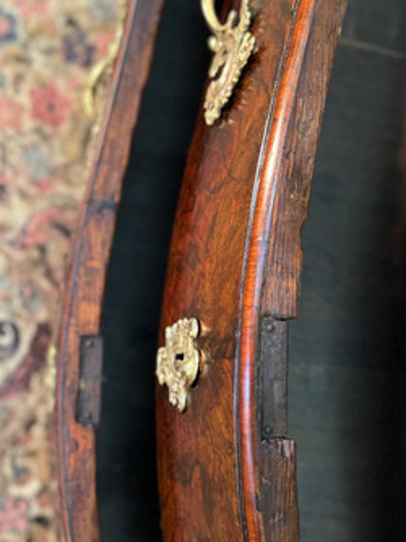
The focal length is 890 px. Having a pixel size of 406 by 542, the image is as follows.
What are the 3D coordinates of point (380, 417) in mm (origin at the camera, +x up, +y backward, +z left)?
(-169, -1014, -204)

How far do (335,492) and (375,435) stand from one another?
8cm

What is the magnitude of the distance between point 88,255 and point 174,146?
0.22 m

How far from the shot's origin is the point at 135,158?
1085mm

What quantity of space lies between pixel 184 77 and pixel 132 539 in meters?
0.56

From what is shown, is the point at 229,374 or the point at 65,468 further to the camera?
the point at 65,468

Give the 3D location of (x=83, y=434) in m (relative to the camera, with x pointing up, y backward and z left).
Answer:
(-0.17, -0.92, 0.12)

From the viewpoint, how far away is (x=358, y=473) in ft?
3.26

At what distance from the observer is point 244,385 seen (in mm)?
635

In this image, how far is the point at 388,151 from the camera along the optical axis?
1.08m

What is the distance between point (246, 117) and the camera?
2.44 feet

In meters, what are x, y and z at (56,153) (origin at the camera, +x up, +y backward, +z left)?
(0.18, -1.36, 0.22)

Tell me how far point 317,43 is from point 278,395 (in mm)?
262

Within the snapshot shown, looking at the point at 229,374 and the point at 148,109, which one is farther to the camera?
the point at 148,109

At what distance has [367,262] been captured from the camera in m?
1.05

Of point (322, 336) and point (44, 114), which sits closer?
point (322, 336)

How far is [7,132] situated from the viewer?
1345mm

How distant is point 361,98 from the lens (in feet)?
3.56

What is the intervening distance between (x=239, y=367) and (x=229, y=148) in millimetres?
215

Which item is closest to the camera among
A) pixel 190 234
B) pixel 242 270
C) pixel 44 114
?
pixel 242 270

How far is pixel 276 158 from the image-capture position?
648mm

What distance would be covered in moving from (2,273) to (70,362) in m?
0.42

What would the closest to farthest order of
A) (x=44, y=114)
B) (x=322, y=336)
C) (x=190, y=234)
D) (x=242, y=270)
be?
(x=242, y=270) < (x=190, y=234) < (x=322, y=336) < (x=44, y=114)
